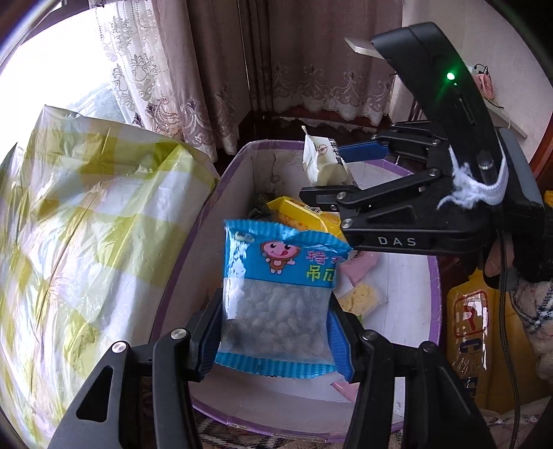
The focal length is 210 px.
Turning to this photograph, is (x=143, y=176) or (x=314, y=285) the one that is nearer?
(x=314, y=285)

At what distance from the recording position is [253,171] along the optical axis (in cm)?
30.9

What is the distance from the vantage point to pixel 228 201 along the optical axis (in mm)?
256

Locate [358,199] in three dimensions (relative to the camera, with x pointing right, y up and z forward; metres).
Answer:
(0.051, 0.023, 0.118)

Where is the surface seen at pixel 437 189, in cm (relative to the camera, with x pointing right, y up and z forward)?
(8.5, 2.5, 8.4)

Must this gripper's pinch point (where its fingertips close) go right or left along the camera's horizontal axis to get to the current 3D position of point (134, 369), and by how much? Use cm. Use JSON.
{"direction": "left", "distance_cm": 5.3}

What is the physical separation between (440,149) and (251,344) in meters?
0.158

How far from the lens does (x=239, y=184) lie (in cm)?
27.7

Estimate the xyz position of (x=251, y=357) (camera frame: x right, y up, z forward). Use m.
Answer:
(-0.010, -0.057, 0.090)

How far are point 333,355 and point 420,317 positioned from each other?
156 mm

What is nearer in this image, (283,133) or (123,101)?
(123,101)

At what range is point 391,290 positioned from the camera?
25.9 centimetres

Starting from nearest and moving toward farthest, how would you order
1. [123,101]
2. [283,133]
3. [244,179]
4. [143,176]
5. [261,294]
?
[261,294] → [143,176] → [244,179] → [123,101] → [283,133]

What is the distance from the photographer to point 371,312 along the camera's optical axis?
0.248m

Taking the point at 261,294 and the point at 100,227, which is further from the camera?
the point at 100,227

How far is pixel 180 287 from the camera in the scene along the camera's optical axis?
0.189 metres

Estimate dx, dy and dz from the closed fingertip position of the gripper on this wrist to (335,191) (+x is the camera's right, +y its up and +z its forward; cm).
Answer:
(4.2, 6.6, 0.7)

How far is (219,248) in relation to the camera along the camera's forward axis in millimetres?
259

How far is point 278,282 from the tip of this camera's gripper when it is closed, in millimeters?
37

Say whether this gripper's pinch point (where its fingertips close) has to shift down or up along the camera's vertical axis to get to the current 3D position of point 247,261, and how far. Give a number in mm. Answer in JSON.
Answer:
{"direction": "up", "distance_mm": 23}

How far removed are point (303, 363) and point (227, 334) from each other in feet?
0.128

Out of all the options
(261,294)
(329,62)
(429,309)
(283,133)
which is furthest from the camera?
(283,133)

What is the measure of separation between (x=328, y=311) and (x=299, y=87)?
148.2cm

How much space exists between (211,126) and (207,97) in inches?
6.75

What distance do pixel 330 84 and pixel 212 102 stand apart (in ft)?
2.624

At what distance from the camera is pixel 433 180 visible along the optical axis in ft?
0.289

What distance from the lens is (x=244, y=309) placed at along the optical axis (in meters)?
0.093
